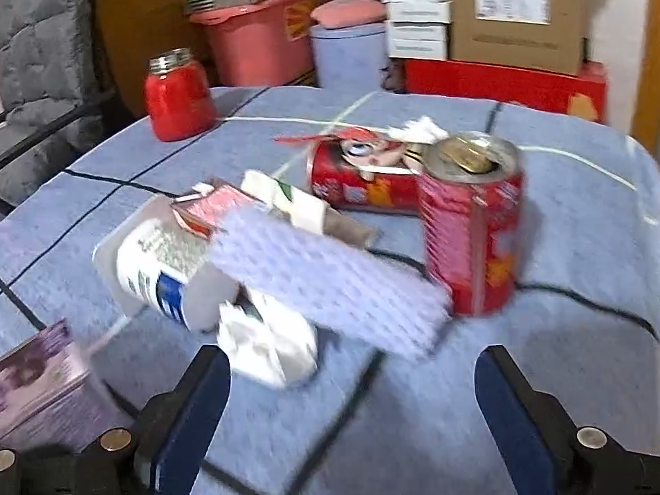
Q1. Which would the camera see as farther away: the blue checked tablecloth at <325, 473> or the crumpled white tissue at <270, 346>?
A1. the crumpled white tissue

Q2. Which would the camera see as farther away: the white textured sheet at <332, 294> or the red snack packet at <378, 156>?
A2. the red snack packet

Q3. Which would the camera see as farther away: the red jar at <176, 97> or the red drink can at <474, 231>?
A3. the red jar

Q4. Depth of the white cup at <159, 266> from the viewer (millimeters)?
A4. 210 millimeters

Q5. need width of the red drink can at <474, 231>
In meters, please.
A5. 0.046 meters

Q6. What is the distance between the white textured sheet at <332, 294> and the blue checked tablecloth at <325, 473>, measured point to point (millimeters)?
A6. 81 millimeters

